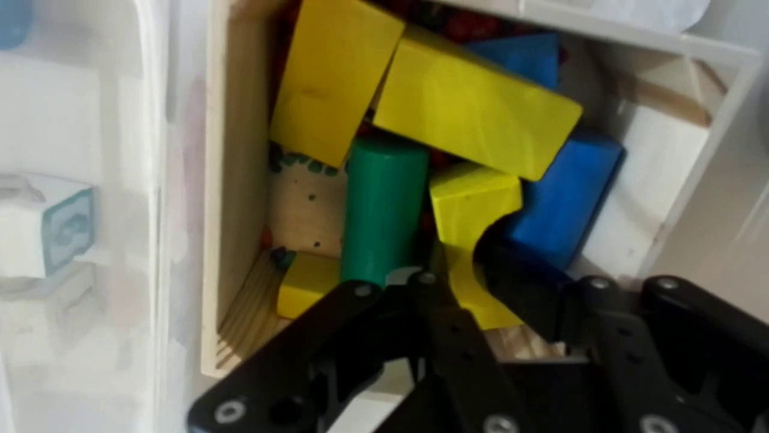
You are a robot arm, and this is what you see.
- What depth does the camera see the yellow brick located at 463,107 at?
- 14.0 cm
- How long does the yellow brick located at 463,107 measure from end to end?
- 6.1 cm
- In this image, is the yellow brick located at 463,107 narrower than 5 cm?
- yes
